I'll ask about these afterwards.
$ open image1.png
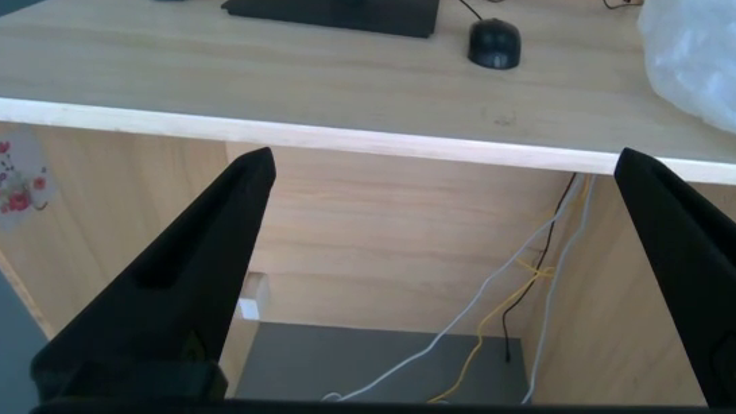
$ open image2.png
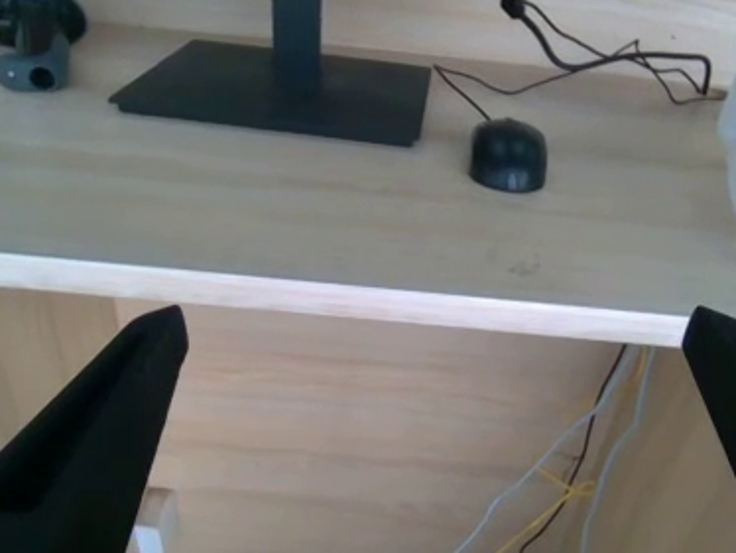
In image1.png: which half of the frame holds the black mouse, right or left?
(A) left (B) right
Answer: B
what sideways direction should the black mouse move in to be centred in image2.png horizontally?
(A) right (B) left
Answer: B
